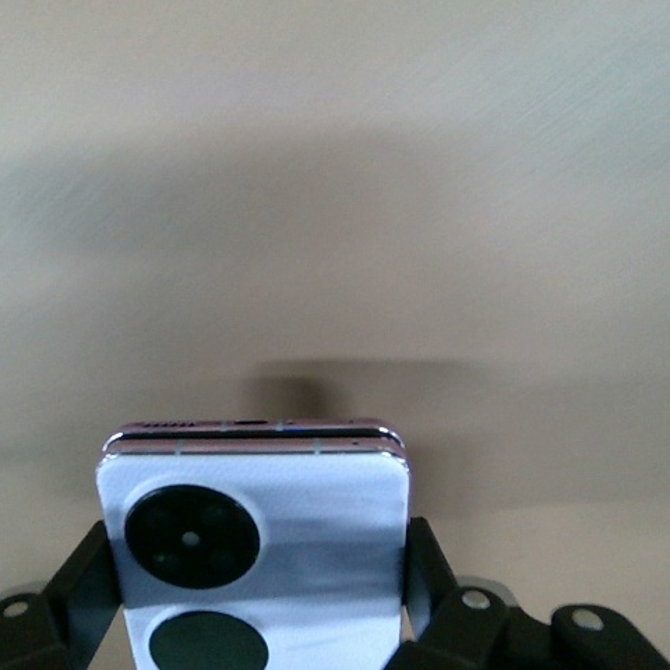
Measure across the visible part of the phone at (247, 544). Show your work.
Physical span ~ 7.2 cm
Endpoints: (112, 544), (404, 544)
Apparent span = 404 - 112 = 292 px
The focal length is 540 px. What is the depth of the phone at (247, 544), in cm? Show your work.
Distance from the camera = focal length * physical span / apparent span = 540 * 7.2 / 292 = 13.3 cm
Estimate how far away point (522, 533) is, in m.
0.179
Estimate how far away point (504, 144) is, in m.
0.144
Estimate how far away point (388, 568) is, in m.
0.134
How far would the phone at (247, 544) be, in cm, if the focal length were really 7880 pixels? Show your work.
Distance from the camera = focal length * physical span / apparent span = 7880 * 7.2 / 292 = 194.3 cm
